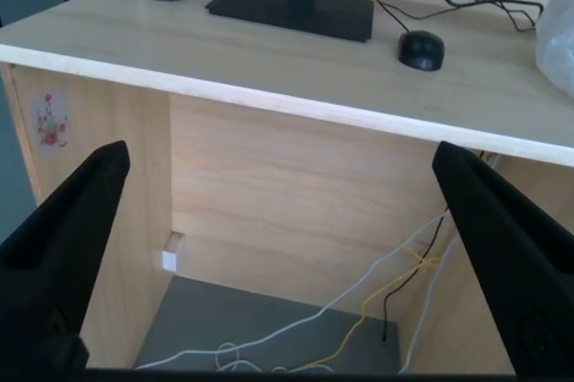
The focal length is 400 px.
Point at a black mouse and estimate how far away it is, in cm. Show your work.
Pixel: (421, 46)
Opposite edges: (399, 50), (443, 50)
Span in the image = 443 - 399 = 44 px
Actual span ~ 4.9 cm
Depth = focal length * actual span / span in the image = 400 * 4.9 / 44 = 44.5 cm
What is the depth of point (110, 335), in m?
0.847
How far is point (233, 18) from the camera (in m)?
0.509
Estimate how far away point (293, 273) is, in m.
1.140
